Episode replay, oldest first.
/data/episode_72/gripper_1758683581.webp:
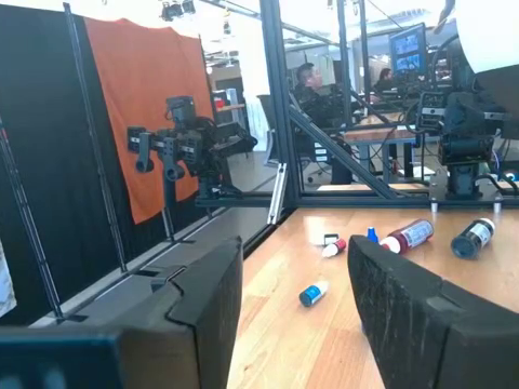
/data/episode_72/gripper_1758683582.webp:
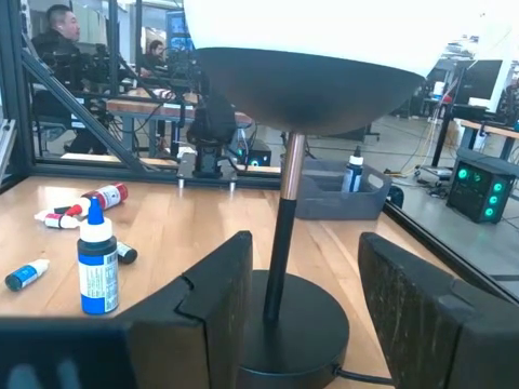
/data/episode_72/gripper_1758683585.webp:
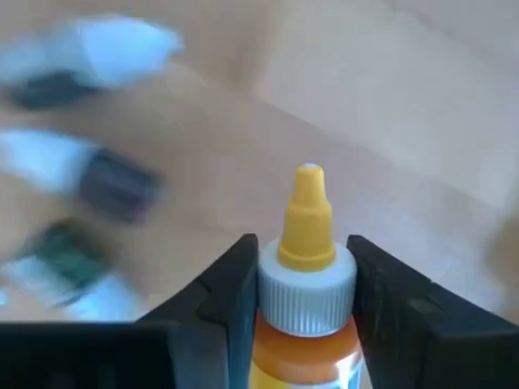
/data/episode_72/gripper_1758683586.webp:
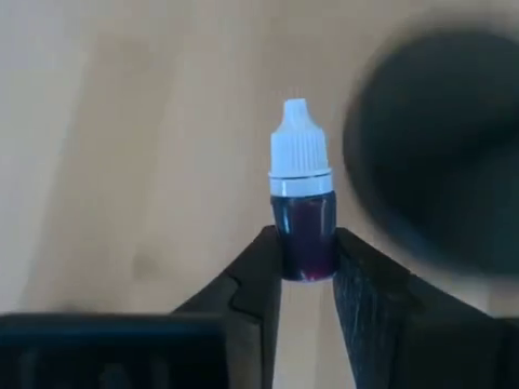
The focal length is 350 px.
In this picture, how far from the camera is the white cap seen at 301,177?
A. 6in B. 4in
B.
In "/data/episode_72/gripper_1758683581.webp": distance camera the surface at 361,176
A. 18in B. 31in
B.
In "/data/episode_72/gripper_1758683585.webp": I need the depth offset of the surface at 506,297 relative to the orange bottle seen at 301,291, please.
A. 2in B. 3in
B.
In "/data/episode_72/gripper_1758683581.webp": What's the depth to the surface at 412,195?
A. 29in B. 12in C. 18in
A.
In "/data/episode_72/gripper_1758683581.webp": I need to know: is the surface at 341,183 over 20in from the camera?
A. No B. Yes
B.
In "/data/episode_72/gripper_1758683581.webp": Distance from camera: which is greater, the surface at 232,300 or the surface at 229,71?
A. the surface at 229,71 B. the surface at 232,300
A.
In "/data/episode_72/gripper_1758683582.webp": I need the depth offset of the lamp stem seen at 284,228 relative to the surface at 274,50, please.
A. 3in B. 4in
B.
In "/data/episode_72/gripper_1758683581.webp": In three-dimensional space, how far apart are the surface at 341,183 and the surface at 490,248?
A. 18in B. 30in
A.
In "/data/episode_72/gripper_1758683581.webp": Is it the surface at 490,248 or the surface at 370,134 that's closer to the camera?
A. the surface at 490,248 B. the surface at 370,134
A.
